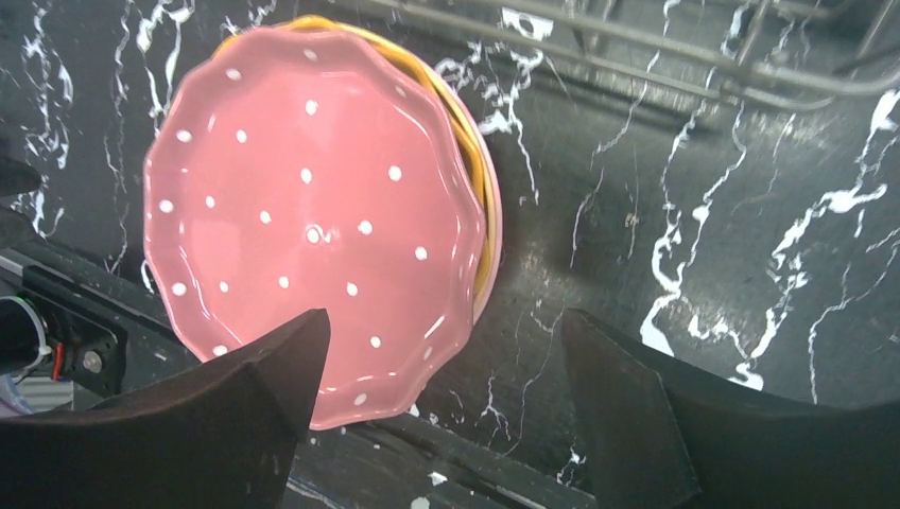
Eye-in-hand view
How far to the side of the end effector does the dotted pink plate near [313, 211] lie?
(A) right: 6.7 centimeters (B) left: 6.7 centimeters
(B)

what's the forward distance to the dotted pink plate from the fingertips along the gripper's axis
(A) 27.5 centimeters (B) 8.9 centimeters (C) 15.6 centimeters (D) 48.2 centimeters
(B)

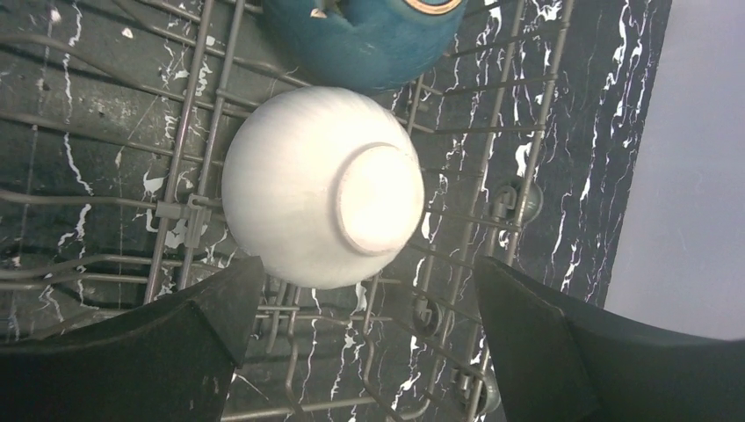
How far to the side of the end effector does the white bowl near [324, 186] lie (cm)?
Left: 1.9 centimeters.

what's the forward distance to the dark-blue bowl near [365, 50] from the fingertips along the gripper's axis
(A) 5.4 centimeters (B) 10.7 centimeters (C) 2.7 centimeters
(B)

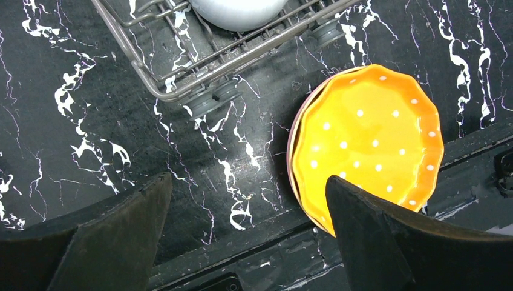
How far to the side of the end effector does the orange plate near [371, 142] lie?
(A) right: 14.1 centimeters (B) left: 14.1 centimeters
(A)

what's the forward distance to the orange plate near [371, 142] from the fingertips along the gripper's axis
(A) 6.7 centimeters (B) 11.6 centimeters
(B)

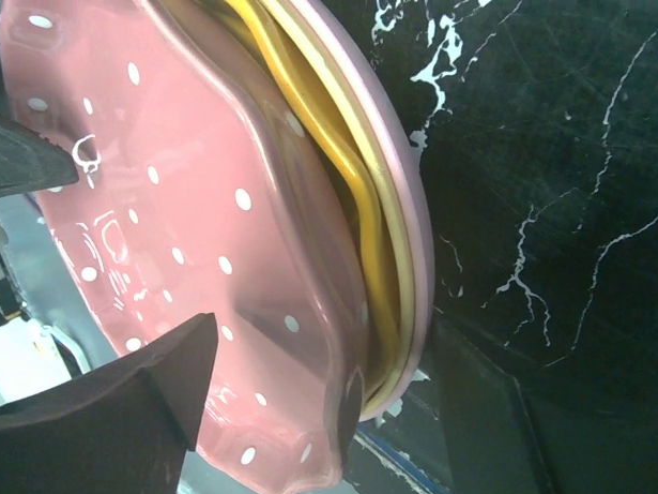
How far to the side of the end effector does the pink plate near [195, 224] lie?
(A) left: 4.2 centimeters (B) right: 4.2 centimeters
(A)

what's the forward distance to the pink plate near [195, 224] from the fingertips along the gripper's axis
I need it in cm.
2.9 centimeters.

